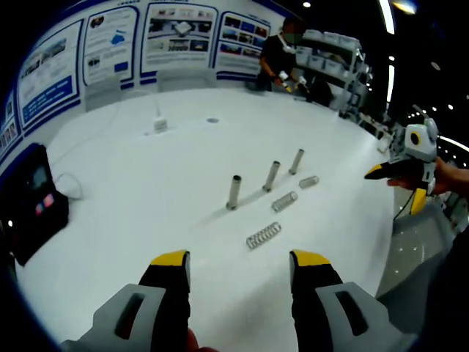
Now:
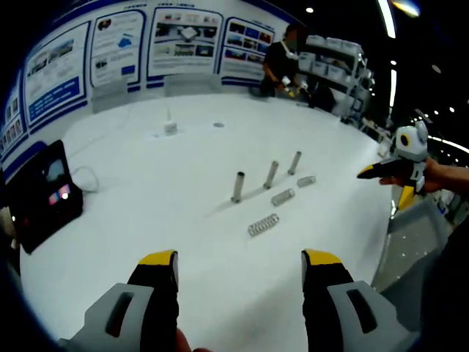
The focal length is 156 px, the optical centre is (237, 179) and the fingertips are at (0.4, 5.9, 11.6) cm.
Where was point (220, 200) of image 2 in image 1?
[215, 207]
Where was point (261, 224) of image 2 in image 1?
[261, 235]
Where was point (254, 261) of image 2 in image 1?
[254, 277]
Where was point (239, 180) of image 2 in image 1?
[235, 184]
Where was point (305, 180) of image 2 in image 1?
[308, 180]
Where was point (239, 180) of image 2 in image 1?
[235, 185]
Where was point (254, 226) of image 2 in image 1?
[253, 237]
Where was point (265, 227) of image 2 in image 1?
[265, 238]
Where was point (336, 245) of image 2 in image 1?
[343, 252]
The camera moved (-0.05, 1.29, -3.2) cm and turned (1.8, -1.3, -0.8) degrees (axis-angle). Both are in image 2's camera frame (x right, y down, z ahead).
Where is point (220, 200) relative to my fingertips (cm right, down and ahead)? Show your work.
Same point in image 1: (215, 207)
Lens distortion: small
Without the rotation = (215, 207) rotated by (-1.8, 1.3, 0.8) degrees = (218, 212)
Shift in y = 212 − 200 = 12 px
Pixels from centre = 212 − 179 = 33 px
Depth = (focal length × move down − pixels from centre × move ahead) ÷ shift = (156 × 1.29 − 33 × (-3.2)) ÷ 12 = (201.24 − (-105.6)) ÷ 12 = 306.84 ÷ 12 = 25.6 cm
Right of the camera = (x − centre x) × depth ÷ focal length = (220 − 237) × 25.6 ÷ 156 = -2.8 cm
Down from the camera = (y − centre y) × depth ÷ focal length = (200 − 179) × 25.6 ÷ 156 = 3.4 cm
Offset = (right, down, depth) − fingertips = (-2.8, 3.4, 25.6) − (0.4, 5.9, 11.6) = (-3.2, -2.5, 14.0) cm
Between the fingers? no
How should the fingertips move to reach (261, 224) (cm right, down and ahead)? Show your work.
Same point in image 1: (261, 235)
Lens distortion: small
Without the rotation = (261, 235) rotated by (-1.8, 1.3, 0.8) degrees = (264, 241)
Shift in y = 241 − 224 = 17 px
Pixels from centre = 241 − 179 = 62 px
Depth = (focal length × move down − pixels from centre × move ahead) ÷ shift = (156 × 1.29 − 62 × (-3.2)) ÷ 17 = (201.24 − (-198.4)) ÷ 17 = 399.64 ÷ 17 = 23.5 cm
Right of the camera ≈ 3.9 cm
Down from the camera ≈ 7.1 cm
Offset = (right, down, depth) − fingertips = (3.9, 7.1, 23.5) − (0.4, 5.9, 11.6) = (3.5, 1.2, 11.9) cm
Between the fingers? no
